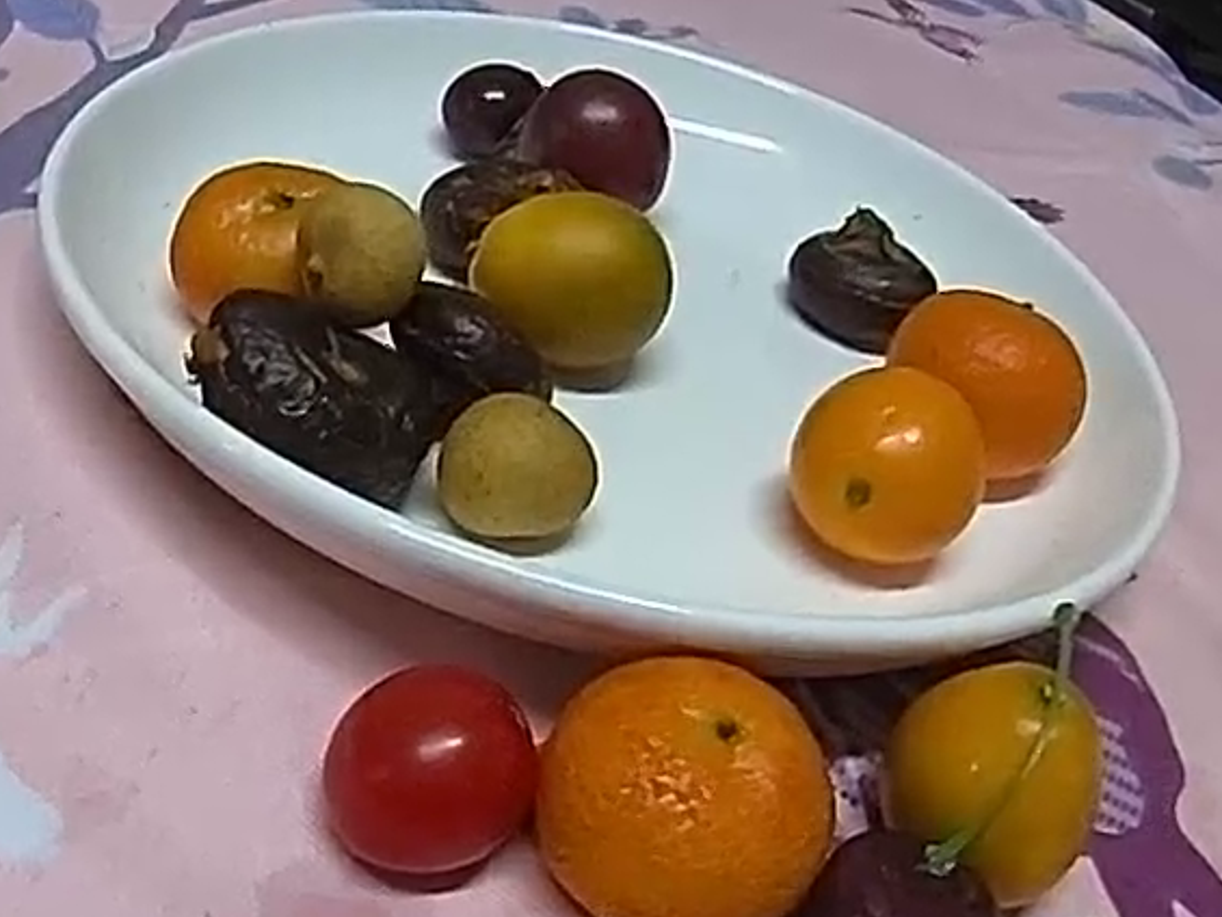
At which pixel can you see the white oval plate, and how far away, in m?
(1101, 541), 0.24 m
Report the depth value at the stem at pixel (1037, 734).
0.18 m
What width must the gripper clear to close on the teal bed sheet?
teal bed sheet not found
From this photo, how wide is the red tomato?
0.03 m
